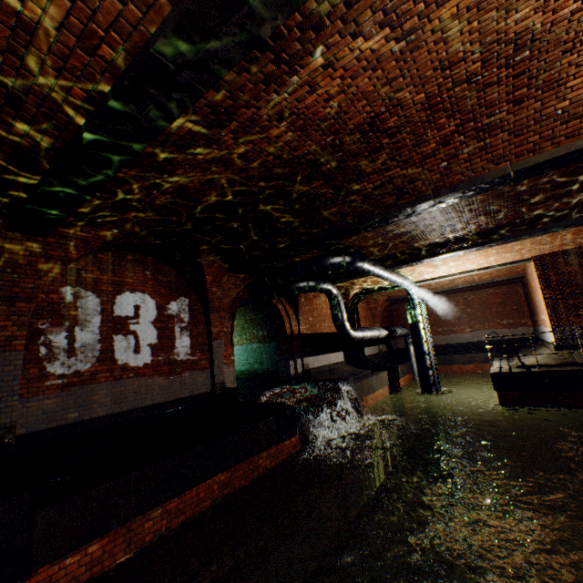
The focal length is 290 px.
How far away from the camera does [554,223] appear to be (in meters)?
8.45

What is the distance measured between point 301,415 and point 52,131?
8.37m

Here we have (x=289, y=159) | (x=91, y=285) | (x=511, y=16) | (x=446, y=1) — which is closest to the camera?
(x=446, y=1)

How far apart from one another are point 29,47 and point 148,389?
23.0ft

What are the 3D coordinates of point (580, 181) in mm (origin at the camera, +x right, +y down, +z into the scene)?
(6697, -2542, 6750)

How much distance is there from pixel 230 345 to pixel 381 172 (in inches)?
291

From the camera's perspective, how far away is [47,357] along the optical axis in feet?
19.9

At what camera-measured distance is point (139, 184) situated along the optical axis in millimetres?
4652

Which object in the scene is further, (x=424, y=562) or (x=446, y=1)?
(x=424, y=562)

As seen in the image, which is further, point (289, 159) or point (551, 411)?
point (551, 411)

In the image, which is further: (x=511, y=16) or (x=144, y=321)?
(x=144, y=321)

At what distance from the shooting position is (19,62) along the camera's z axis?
8.75 feet

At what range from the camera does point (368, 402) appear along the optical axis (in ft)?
42.5

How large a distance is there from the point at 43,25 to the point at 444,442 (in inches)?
678

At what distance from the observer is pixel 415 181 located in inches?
216

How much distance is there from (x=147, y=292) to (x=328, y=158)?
6.05 meters

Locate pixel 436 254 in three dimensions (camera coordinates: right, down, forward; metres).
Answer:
(5.09, -1.29, 10.21)

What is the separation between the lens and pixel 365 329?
13672mm

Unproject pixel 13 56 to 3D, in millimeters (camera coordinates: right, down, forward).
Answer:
(-2500, -2116, 2619)

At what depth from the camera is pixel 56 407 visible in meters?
6.03

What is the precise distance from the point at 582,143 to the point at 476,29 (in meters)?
3.04

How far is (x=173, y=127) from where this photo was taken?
3.47 metres

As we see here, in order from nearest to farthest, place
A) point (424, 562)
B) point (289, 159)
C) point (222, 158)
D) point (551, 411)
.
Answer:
point (222, 158)
point (289, 159)
point (424, 562)
point (551, 411)
